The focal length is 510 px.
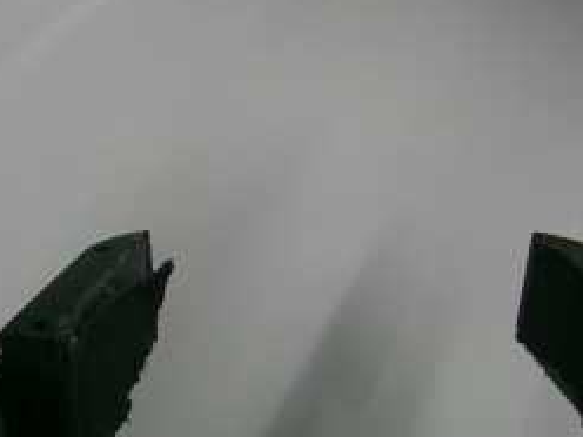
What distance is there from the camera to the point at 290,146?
0.208m

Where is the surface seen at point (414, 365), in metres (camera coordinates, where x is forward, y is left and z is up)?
(0.167, -0.041, -0.049)

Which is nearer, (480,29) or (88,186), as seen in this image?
(88,186)

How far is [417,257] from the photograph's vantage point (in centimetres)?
18.7

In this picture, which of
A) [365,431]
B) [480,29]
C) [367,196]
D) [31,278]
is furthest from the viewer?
[480,29]

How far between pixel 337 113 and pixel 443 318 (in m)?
0.095

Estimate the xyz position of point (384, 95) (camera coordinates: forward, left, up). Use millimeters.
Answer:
(224, -40, 54)

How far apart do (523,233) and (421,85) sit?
0.079 m

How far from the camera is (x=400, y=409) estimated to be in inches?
6.29

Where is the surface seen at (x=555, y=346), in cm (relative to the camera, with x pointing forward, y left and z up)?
(8.9, -4.7, -2.3)

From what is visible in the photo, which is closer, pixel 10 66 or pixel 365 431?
pixel 365 431

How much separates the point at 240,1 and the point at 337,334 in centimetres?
16.9

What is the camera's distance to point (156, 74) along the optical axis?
0.224 meters

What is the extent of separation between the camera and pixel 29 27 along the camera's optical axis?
0.235m

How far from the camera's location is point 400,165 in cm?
20.6

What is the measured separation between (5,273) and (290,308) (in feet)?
0.327

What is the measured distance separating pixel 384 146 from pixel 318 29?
7.2 cm

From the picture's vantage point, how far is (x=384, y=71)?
0.231m

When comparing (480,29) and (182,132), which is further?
(480,29)

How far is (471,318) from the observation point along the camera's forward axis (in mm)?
175

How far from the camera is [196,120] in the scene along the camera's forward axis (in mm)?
213

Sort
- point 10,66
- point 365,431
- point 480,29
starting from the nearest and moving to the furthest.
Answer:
point 365,431
point 10,66
point 480,29

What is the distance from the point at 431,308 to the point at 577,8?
0.608 ft
